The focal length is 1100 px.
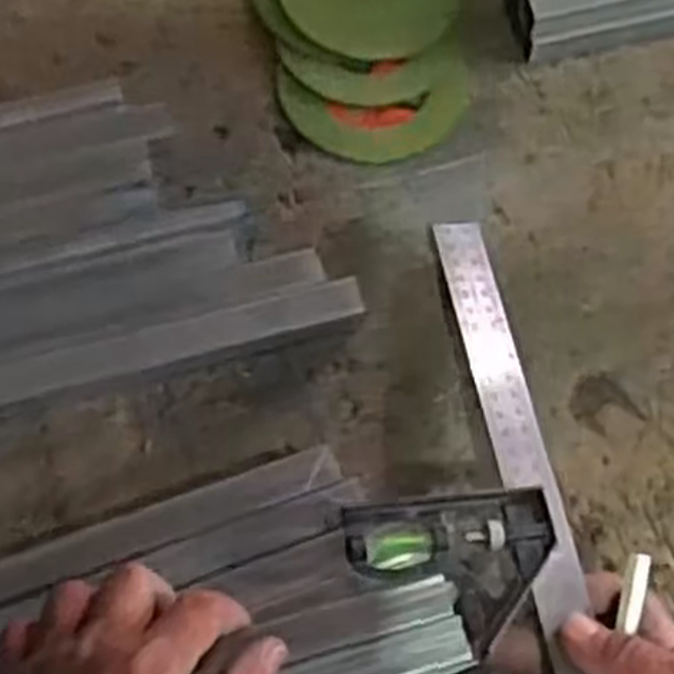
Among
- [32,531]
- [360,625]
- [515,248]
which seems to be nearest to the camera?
[360,625]

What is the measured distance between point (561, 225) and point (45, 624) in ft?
1.09

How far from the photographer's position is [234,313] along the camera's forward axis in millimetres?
563

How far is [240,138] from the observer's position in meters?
0.61

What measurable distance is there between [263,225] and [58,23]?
170mm

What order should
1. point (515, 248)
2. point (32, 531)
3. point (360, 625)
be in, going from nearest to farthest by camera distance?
1. point (360, 625)
2. point (32, 531)
3. point (515, 248)

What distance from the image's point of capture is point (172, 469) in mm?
551

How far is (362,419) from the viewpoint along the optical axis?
558 mm

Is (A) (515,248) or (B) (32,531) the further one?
(A) (515,248)

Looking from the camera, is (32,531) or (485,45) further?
(485,45)

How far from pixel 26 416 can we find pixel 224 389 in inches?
3.93

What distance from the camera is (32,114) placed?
586mm

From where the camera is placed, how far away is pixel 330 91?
0.62 metres

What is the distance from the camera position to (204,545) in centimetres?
51.3

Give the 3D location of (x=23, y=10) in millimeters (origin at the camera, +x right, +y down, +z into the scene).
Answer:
(-175, -182, 637)

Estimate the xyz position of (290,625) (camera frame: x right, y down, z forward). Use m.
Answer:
(-0.021, 0.128, 0.481)

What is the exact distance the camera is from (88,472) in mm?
548

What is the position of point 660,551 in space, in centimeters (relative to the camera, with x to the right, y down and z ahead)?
(16.0, 10.6, 53.3)

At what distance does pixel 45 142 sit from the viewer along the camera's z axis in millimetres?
578

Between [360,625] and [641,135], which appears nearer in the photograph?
[360,625]

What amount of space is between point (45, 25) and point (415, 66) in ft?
0.68

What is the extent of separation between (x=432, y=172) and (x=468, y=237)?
52 mm

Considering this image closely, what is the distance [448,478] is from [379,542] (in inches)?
3.01
